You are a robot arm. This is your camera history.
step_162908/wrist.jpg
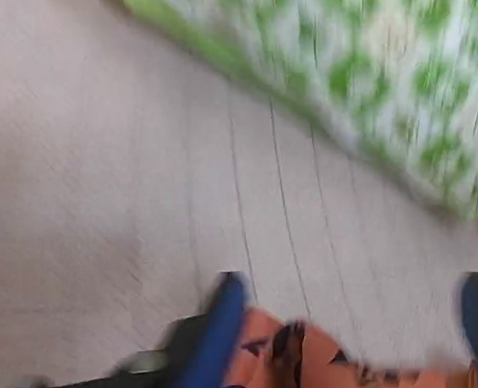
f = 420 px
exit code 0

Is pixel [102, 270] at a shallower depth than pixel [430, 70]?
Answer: Yes.
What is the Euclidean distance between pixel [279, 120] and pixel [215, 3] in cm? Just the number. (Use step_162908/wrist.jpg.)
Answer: 11.8
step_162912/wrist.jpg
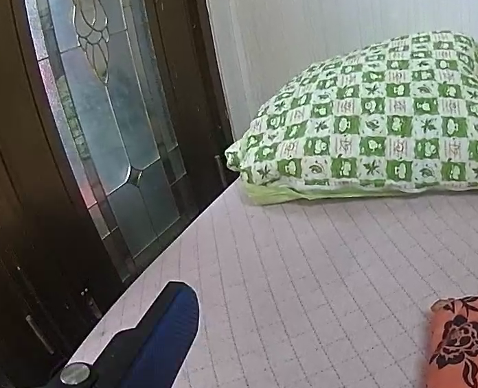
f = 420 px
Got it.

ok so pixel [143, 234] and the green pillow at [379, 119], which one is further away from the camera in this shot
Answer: pixel [143, 234]
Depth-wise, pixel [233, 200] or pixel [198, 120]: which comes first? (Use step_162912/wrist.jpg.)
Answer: pixel [233, 200]
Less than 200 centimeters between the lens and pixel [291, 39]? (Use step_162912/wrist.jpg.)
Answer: Yes.
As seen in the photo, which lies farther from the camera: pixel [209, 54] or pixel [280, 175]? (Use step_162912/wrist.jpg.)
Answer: pixel [209, 54]
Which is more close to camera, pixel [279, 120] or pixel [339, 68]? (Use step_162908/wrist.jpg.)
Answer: pixel [339, 68]
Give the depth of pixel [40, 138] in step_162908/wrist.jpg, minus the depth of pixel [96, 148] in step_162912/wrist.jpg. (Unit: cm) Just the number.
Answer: -76.6
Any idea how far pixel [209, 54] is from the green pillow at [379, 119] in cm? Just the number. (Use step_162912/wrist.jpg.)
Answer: 72.7
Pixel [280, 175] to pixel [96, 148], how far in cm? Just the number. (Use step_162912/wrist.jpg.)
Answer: 50.6
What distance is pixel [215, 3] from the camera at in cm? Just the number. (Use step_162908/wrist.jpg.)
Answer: 28.0
